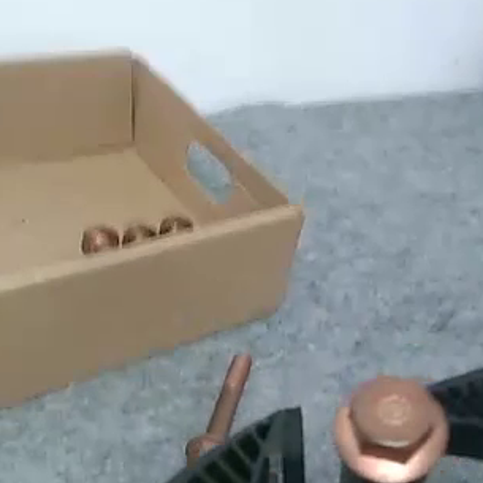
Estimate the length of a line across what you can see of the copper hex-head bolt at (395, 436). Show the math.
Physical size ≈ 2.1 cm
Edges: (353, 394), (430, 471)
Size in pixels = √((430 - 353)² + (471 - 394)²) = 109 px
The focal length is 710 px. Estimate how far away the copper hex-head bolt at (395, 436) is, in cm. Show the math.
Distance from the camera = focal length × physical size / size in pixels = 710 × 2.1 / 109 = 13.7 cm
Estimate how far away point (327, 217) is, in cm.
48.7
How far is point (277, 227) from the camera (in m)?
0.355
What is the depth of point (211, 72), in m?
0.551
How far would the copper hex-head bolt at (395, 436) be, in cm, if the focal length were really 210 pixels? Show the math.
Distance from the camera = focal length × physical size / size in pixels = 210 × 2.1 / 109 = 4.0 cm
